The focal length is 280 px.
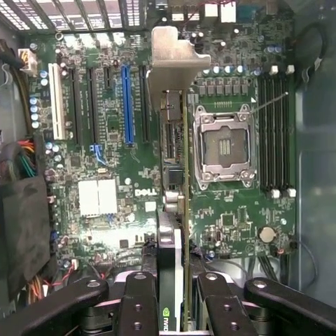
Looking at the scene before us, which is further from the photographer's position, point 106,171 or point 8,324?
point 106,171

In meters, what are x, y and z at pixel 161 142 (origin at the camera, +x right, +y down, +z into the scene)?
(-0.008, -0.031, 0.332)

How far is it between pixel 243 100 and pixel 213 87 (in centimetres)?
4.0

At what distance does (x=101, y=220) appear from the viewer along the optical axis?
336mm

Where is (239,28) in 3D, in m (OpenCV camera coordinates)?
(0.085, -0.168, 0.335)

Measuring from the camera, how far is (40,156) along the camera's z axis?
1.012 feet

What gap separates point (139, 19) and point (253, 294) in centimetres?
29.7

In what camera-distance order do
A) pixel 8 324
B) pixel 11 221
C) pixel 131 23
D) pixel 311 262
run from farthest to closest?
pixel 311 262 → pixel 131 23 → pixel 11 221 → pixel 8 324

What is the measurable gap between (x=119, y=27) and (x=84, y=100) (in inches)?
3.64

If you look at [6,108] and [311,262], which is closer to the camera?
[6,108]

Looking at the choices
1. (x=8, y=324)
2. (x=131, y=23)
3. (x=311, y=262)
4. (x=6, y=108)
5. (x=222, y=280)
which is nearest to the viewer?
(x=8, y=324)

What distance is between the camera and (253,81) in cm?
34.1

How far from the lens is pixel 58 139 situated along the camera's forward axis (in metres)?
0.32

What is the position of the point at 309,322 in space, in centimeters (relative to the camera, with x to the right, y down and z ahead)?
(4.2, 4.6, 8.2)

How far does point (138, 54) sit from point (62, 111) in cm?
11.1

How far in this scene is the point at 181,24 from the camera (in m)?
0.32

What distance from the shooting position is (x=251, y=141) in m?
0.34

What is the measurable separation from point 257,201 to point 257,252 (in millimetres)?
67

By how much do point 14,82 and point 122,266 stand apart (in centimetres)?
25.1

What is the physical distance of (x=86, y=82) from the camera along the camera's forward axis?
32.4cm

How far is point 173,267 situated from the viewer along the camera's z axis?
0.13 metres

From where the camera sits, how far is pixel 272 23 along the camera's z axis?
33.8cm
